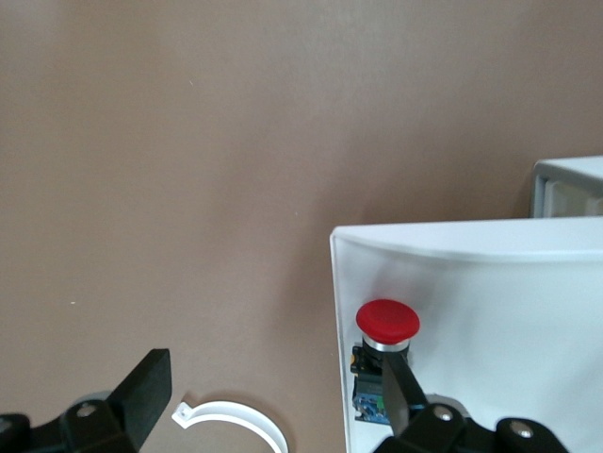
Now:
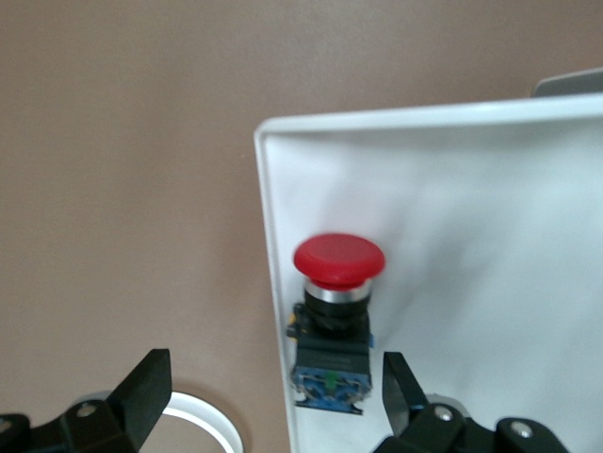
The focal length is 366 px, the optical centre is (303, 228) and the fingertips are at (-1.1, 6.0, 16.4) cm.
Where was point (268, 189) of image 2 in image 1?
[338, 269]
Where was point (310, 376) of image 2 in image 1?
[366, 399]
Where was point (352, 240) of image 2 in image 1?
[397, 306]
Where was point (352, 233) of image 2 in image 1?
[395, 298]
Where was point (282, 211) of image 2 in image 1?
[346, 285]
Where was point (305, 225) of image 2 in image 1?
[363, 293]
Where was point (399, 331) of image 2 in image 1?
[427, 367]
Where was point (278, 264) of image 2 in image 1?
[342, 319]
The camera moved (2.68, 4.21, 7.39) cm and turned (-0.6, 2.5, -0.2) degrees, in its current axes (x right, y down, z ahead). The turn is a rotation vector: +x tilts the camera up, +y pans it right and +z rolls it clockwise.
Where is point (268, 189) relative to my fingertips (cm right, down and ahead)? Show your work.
Same point in image 1: (338, 269)
Lens distortion: small
With the camera's turn undone = (338, 269) rotated by (0.6, -2.5, 0.2) degrees = (322, 265)
Parallax in y = 265 - 189 = 76 px
Pixels from centre = 265 - 228 = 37 px
Depth = (focal length × move down - pixels from centre × move ahead) / parallax = (366 × 4.21 - 37 × 7.39) / 76 = (1540.86 - 273.43) / 76 = 1267.43 / 76 = 16.7 cm
Right of the camera = (x - centre x) × depth / focal length = (268 - 303) × 16.7 / 366 = -1.6 cm
Down from the camera = (y - centre y) × depth / focal length = (189 - 228) × 16.7 / 366 = -1.8 cm
Offset = (right, down, depth) - fingertips = (-1.6, -1.8, 16.7) - (-1.1, 6.0, 16.4) = (-0.5, -7.8, 0.3) cm
Between the fingers? no
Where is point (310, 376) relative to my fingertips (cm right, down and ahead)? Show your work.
Same point in image 1: (366, 399)
Lens distortion: small
With the camera's turn undone = (366, 399) rotated by (0.6, -2.5, 0.2) degrees = (349, 393)
Parallax in x = 349 - 310 = 39 px
Pixels from centre = 349 - 303 = 46 px
Depth = (focal length × move right - pixels from centre × move ahead) / parallax = (366 × 2.68 - 46 × 7.39) / 39 = (980.88 - 339.94) / 39 = 640.94 / 39 = 16.4 cm
Right of the camera = (x - centre x) × depth / focal length = (310 - 303) × 16.4 / 366 = 0.3 cm
Down from the camera = (y - centre y) × depth / focal length = (376 - 228) × 16.4 / 366 = 6.6 cm
Offset = (right, down, depth) - fingertips = (0.3, 6.6, 16.4) - (-1.1, 6.0, 16.4) = (1.4, 0.6, 0.0) cm
Between the fingers? yes
